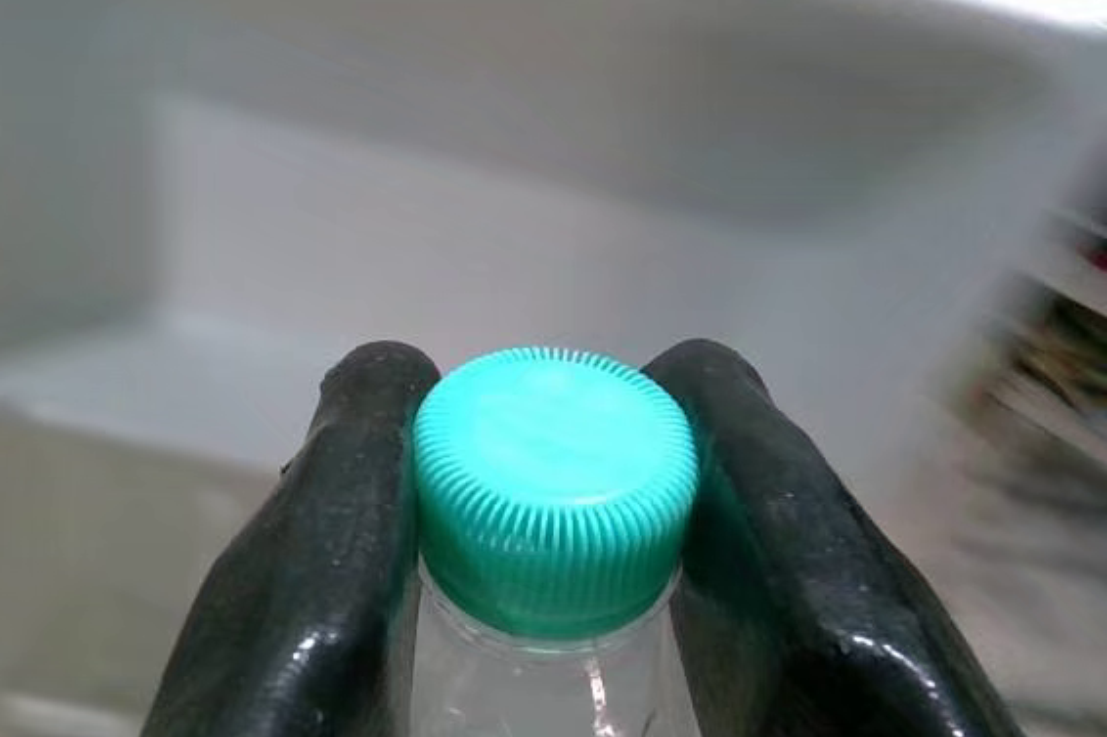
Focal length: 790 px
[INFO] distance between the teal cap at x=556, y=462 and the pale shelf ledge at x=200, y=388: 10.9 in.
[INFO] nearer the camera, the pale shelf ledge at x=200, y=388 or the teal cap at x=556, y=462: The teal cap.
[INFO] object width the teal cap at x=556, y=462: 1.0 in.
